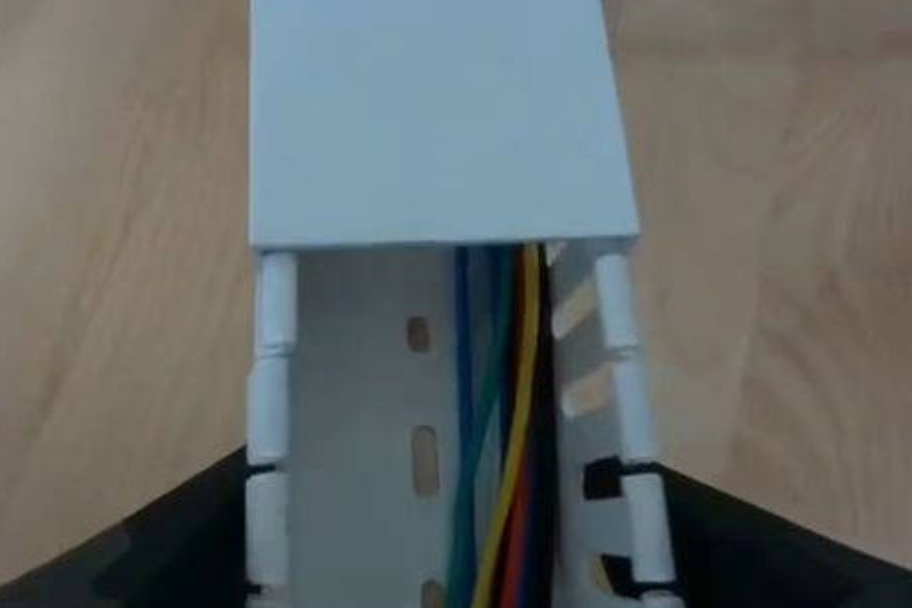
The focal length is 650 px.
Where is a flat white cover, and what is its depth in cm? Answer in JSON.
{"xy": [428, 118], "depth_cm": 8.9}
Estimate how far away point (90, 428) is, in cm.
12.7
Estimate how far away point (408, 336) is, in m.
0.123
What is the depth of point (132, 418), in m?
0.128
